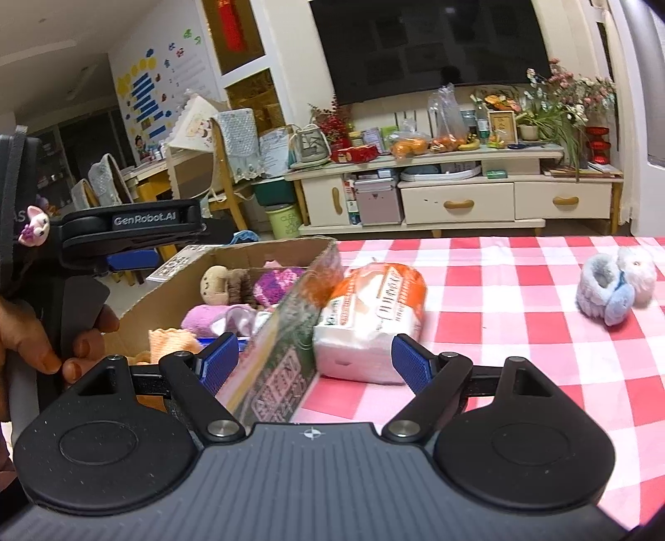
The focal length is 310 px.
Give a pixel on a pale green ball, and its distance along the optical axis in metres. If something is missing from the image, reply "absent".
absent
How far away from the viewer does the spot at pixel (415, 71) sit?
about 1.26 m
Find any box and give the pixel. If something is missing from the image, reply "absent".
(291, 316)
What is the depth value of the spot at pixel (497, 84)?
about 1.12 m
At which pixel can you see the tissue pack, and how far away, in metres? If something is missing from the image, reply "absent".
(370, 316), 0.27 m
